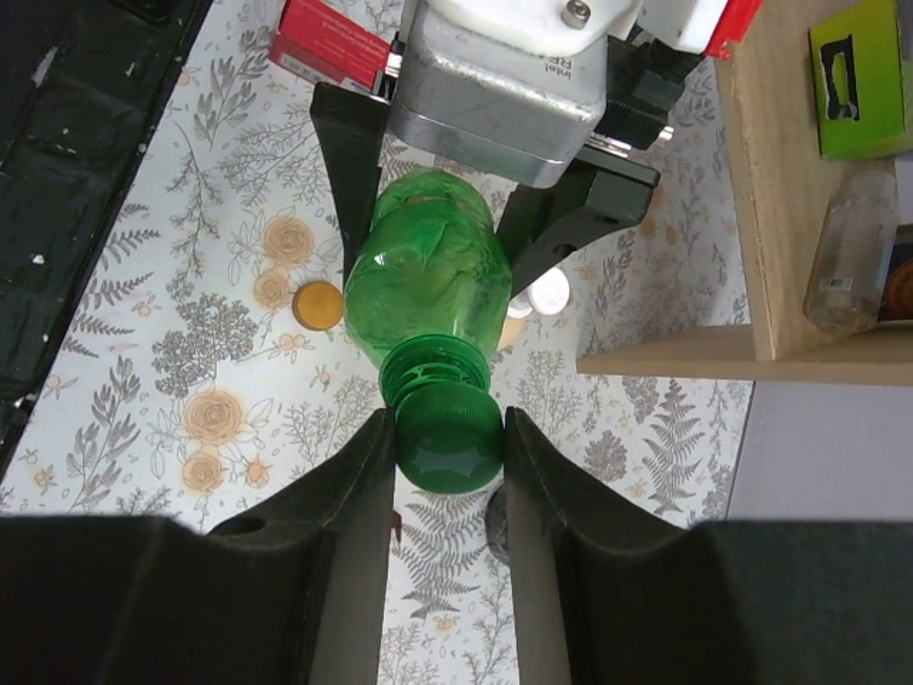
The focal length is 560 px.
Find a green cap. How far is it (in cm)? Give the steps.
Position in the image: (448, 421)
Edges: (450, 383), (450, 493)
Size in pixels = 493 - 383 = 110 px
Actual size ≈ 2.7 cm
Distance = focal length · actual size / size in pixels = 560 · 2.7 / 110 = 13.7 cm
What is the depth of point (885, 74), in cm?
37.3
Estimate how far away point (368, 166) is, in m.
0.188
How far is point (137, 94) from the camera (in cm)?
39.9
